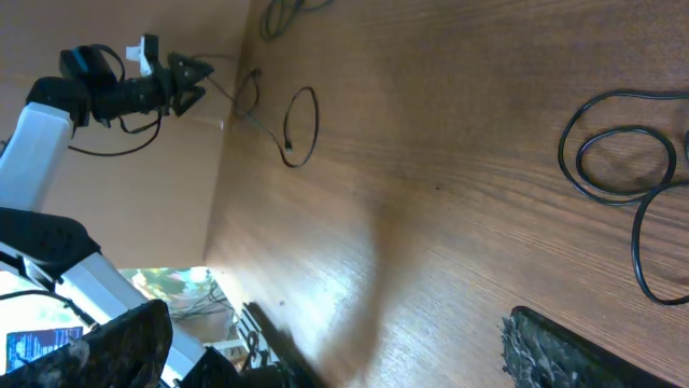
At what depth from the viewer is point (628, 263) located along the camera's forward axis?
0.768ft

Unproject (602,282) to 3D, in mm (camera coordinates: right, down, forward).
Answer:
(184, 63, 244)

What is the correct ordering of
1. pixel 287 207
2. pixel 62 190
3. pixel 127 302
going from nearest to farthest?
pixel 127 302
pixel 287 207
pixel 62 190

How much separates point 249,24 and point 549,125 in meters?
0.800

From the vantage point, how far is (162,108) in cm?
64.1

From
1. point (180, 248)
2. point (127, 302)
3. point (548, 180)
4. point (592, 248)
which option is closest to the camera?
point (592, 248)

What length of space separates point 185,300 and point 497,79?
255.4cm

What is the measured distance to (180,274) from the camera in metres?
2.355

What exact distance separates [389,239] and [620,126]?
0.241 metres

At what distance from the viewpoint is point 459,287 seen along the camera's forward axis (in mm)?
333

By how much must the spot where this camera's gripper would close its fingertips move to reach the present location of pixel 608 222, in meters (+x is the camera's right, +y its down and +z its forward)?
(0.190, -0.014, 0.151)

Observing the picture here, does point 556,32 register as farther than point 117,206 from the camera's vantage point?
No

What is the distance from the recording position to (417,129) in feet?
1.301

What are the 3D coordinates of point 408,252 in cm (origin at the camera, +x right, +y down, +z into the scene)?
(7.4, 6.6, 38.8)

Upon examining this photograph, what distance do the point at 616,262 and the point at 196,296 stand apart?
2.579m

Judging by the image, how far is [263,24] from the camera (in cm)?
79.3

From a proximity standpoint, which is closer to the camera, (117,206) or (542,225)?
(542,225)

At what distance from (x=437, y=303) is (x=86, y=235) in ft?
1.387

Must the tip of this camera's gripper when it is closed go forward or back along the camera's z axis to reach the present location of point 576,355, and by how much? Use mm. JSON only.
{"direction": "back", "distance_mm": 27}

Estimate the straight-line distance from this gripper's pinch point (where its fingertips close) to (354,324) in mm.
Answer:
375

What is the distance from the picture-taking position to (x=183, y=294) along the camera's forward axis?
239.5 cm

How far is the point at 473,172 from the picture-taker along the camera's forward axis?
0.334 m

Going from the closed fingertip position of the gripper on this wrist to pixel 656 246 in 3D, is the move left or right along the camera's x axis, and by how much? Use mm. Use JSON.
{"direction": "right", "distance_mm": 204}

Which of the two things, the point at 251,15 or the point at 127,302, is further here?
the point at 251,15

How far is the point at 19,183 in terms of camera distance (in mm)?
428

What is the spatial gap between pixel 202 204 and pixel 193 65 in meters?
0.415

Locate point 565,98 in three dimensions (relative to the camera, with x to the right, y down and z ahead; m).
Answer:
(0.179, -0.075, 0.276)
